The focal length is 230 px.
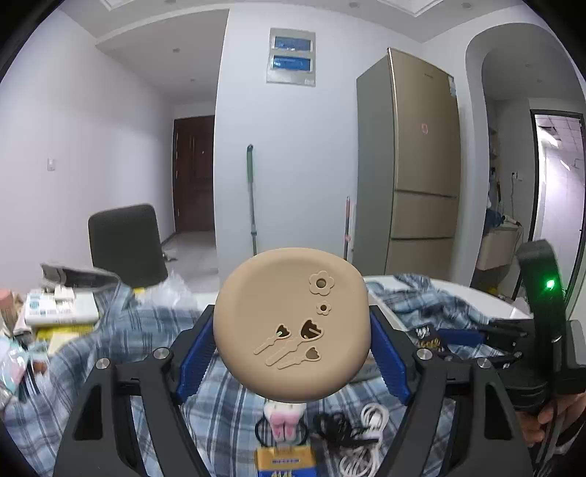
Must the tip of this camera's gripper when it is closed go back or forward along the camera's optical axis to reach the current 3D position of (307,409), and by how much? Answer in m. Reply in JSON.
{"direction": "forward", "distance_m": 0.091}

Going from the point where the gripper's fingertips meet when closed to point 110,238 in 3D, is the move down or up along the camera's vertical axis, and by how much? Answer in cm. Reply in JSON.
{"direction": "up", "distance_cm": 7.5}

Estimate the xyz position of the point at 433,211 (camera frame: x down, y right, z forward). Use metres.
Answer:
(-0.208, 0.799, 1.084)

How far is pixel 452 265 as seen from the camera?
142.5 cm

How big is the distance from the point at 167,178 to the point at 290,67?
305.5 cm

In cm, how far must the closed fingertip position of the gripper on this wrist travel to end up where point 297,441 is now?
18.1

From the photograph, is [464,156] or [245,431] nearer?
[245,431]

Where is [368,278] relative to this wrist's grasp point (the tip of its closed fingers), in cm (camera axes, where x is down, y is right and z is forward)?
(5.1, 21.2, 46.8)

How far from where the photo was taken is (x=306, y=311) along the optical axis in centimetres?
10.0

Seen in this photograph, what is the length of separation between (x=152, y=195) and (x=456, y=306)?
3.53 metres

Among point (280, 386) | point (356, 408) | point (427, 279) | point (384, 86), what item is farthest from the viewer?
point (384, 86)

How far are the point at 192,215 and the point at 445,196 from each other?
3889mm

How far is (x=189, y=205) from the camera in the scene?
3.76m

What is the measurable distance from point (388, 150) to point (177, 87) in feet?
10.63

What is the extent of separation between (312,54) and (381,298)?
1.62 metres

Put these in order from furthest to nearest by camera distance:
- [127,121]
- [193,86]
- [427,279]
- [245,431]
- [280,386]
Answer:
1. [193,86]
2. [127,121]
3. [427,279]
4. [245,431]
5. [280,386]

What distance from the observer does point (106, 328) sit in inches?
8.57

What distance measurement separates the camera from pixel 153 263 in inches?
37.62

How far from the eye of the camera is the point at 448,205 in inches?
43.00

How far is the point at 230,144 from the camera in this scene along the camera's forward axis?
127.2 centimetres

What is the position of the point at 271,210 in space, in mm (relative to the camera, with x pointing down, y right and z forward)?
(-241, -133, 1435)

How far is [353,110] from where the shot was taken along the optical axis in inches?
51.98

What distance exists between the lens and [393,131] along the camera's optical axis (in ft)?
3.13

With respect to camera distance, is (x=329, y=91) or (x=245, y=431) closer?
(x=245, y=431)

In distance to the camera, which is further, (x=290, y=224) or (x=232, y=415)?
(x=290, y=224)

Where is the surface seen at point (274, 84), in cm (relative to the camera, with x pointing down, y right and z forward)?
(-106.9, -11.9, 118.9)

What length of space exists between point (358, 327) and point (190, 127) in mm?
4353
